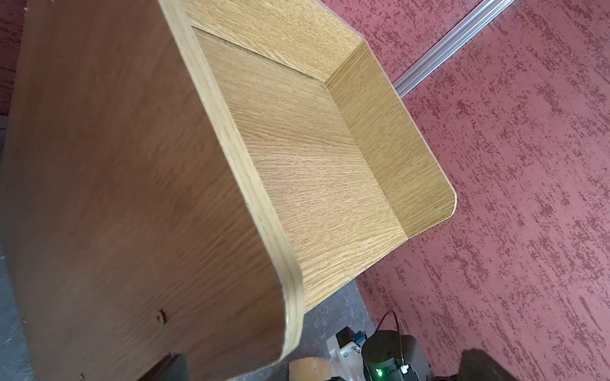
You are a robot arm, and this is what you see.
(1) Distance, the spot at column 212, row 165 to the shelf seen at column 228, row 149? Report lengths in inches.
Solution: 0.3 inches
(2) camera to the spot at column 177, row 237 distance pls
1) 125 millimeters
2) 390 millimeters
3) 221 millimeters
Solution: 1) 125 millimeters
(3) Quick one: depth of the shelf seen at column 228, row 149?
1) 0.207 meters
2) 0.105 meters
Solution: 2) 0.105 meters
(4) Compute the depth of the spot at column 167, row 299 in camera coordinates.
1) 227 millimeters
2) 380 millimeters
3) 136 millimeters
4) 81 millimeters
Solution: 3) 136 millimeters
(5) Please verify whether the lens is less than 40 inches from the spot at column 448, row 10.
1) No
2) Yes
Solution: 2) Yes
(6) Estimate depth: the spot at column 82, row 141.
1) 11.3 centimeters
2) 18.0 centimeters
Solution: 2) 18.0 centimeters
